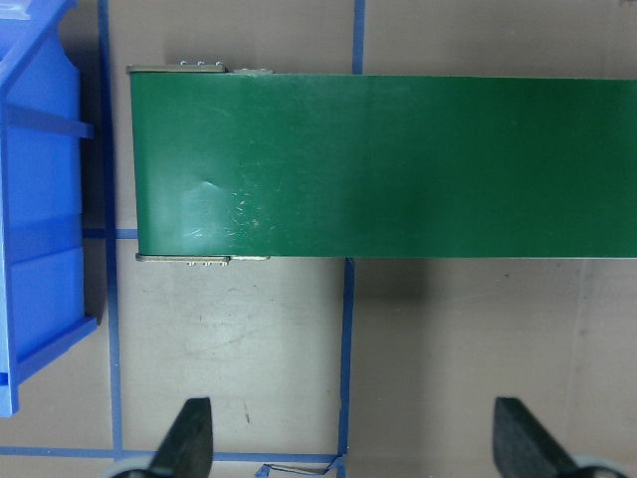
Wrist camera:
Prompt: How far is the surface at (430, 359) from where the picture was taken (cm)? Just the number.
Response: 48.1

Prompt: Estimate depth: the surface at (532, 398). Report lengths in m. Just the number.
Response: 0.489

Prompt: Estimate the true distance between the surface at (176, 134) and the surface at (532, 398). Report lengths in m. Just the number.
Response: 0.441

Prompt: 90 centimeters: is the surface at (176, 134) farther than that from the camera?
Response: no

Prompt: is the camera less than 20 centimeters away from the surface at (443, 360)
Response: no

